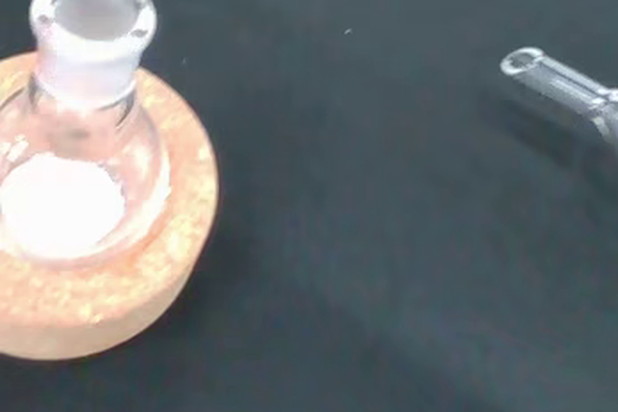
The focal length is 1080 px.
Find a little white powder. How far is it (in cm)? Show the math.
Position in the image: (63, 204)
Endpoints: (0, 206), (123, 206)
Span in pixels = 123 − 0 = 123 px
Real span ≈ 3.0 cm
Distance from the camera = focal length × real span / span in pixels = 1080 × 3.0 / 123 = 26.3 cm
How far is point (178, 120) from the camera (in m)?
0.303
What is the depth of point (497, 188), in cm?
35.9
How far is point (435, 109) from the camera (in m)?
0.367
